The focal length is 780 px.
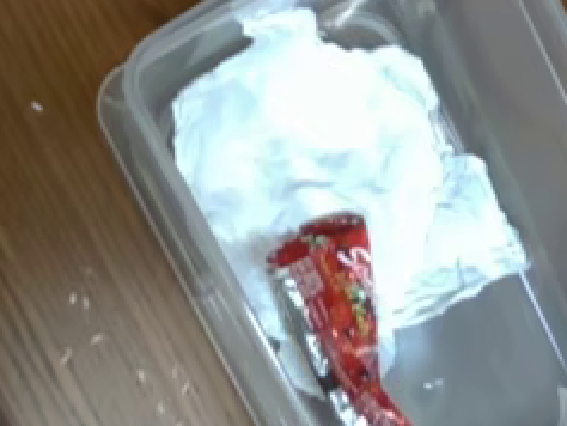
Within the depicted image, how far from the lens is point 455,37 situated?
424 millimetres

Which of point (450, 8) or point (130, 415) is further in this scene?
point (450, 8)

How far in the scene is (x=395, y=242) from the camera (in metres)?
0.399

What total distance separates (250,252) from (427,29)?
158 mm

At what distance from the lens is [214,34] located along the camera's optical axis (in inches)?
13.48

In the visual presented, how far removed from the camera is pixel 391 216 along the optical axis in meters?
0.398

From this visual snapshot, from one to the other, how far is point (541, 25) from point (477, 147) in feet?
0.310

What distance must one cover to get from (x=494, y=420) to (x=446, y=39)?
213 millimetres

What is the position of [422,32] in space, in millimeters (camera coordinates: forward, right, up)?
(429, 74, 96)

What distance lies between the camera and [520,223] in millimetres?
433

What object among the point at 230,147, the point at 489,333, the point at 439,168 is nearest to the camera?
the point at 230,147

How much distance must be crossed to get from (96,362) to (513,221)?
9.25 inches

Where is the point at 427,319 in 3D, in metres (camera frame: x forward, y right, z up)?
(0.427, 0.078, -0.059)

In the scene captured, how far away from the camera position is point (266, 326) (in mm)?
377

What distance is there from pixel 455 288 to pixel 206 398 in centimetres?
14.4

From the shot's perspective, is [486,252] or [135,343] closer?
[135,343]

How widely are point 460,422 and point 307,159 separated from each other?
17.4 cm

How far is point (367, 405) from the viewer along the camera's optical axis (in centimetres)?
37.4

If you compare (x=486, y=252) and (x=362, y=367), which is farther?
(x=486, y=252)

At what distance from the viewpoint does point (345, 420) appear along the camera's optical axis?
1.214ft

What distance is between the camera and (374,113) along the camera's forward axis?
0.403 meters

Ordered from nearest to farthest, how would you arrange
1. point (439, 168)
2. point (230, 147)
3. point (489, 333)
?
point (230, 147)
point (439, 168)
point (489, 333)

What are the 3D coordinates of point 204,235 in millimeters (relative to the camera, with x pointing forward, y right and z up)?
(331, -34, -10)
